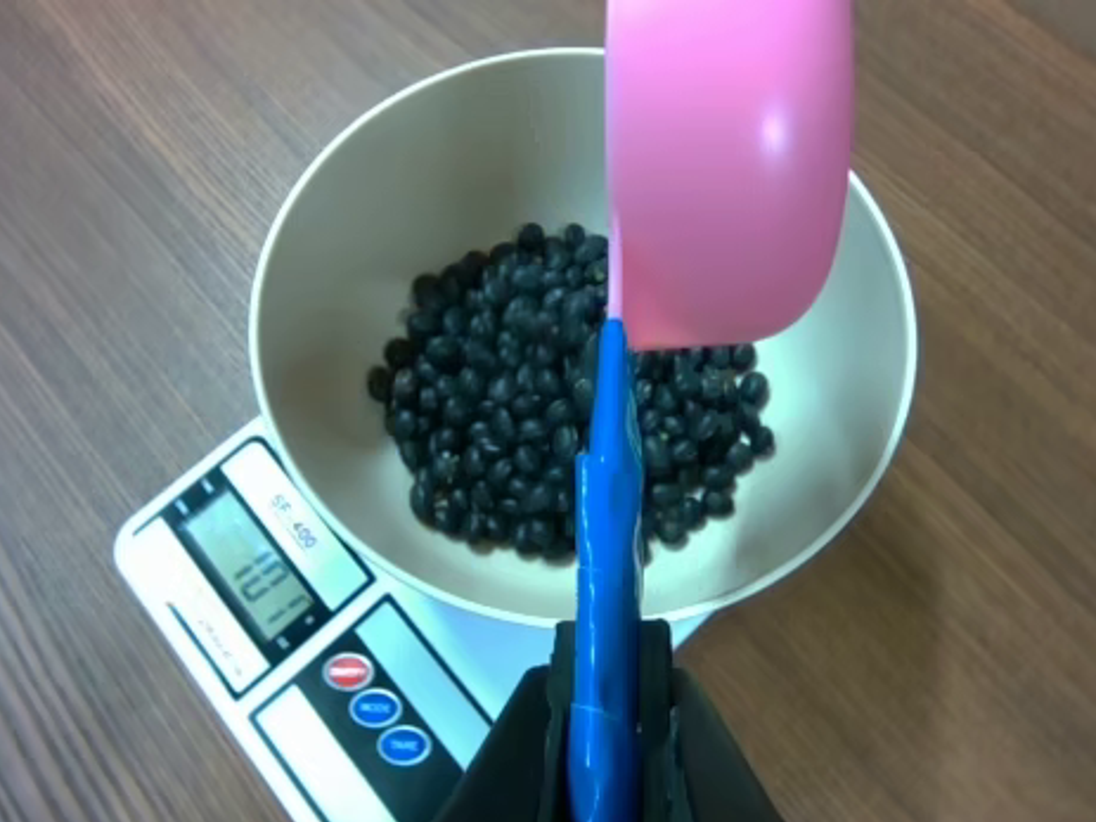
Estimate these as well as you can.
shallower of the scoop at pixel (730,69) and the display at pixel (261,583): the scoop
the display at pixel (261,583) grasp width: 0.8 inches
